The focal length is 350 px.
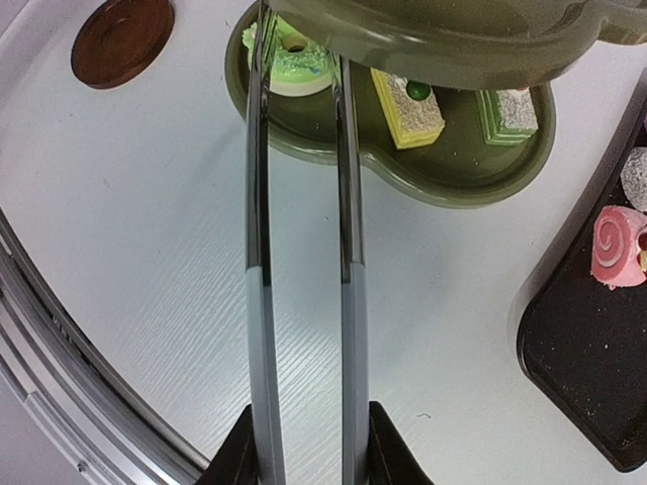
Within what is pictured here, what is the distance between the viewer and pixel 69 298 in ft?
0.80

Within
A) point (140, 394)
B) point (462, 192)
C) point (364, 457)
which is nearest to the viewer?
point (364, 457)

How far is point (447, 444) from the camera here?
217mm

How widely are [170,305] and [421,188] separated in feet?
0.63

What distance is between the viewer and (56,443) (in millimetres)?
226

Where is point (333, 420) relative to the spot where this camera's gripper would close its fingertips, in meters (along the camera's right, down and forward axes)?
(0.012, 0.073, 0.130)

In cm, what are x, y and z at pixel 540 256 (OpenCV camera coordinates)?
(16.2, 0.9, 21.7)

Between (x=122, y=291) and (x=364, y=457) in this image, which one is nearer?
(x=364, y=457)

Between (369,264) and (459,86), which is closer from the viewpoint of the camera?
(459,86)

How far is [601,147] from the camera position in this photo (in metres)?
0.21

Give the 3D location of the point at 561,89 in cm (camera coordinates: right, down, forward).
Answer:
(20.3, -12.8, 21.9)

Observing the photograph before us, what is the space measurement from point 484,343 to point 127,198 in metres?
0.28

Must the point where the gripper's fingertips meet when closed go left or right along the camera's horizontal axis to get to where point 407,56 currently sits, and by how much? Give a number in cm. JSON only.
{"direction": "right", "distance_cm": 2.6}

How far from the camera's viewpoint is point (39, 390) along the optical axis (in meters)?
0.23

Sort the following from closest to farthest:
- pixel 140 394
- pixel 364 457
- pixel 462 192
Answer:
1. pixel 364 457
2. pixel 462 192
3. pixel 140 394

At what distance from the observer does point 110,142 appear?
24.4cm

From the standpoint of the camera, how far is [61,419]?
0.23 meters

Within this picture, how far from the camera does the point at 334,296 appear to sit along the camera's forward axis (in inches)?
8.93

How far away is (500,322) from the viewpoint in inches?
8.56

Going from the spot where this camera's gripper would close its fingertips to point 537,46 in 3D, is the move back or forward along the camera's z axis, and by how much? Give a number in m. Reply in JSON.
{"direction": "back", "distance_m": 0.017}

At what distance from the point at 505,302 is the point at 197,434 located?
0.25 m

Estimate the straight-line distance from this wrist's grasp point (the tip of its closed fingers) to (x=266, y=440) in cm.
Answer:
2.4

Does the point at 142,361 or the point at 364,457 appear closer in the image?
the point at 364,457

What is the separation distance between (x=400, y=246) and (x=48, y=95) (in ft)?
1.17

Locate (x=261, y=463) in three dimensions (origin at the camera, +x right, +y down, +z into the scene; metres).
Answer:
(-0.013, 0.053, 0.071)

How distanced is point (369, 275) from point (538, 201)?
13.8cm

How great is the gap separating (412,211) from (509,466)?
0.727ft
